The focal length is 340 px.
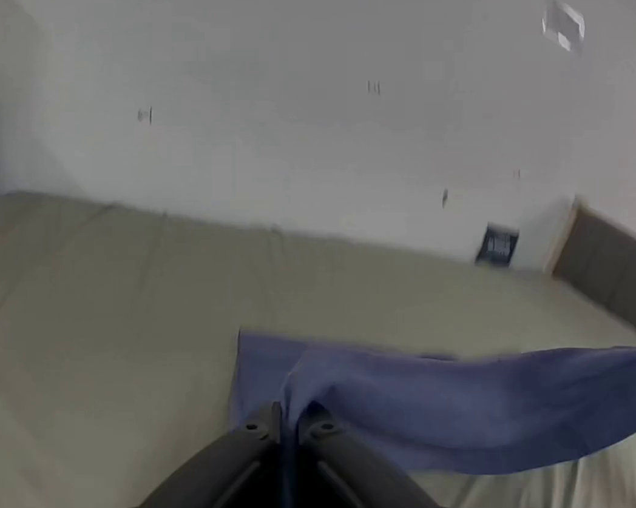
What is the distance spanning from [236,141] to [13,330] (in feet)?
2.516

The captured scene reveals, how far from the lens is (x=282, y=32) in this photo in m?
0.842

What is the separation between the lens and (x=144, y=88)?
84.2 centimetres

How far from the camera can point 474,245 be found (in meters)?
1.218

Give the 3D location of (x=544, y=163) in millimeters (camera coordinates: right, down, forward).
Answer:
(872, -342, 1123)

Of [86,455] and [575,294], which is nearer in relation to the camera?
[86,455]

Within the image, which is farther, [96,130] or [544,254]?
[544,254]

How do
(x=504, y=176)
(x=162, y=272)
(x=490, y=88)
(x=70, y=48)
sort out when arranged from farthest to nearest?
(x=504, y=176)
(x=490, y=88)
(x=70, y=48)
(x=162, y=272)

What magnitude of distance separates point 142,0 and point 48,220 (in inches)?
26.78

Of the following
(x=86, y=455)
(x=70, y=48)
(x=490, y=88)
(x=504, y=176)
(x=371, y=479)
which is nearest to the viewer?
(x=371, y=479)

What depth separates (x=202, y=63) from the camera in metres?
0.844

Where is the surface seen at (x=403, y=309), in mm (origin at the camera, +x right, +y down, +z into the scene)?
(186, 119, 726)

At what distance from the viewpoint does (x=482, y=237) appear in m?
1.211

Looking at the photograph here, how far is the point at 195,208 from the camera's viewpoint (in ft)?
3.322

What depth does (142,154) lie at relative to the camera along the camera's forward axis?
3.021 feet

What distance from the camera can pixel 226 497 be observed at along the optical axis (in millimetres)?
60

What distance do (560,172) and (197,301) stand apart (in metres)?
1.373

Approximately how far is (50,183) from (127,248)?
572mm

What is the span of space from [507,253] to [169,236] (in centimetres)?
121.6

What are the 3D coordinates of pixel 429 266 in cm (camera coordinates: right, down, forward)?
(33.6, 3.7, 100.2)

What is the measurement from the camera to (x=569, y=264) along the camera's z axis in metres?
1.113

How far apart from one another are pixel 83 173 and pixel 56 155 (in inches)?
4.70

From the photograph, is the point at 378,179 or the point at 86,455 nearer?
the point at 86,455
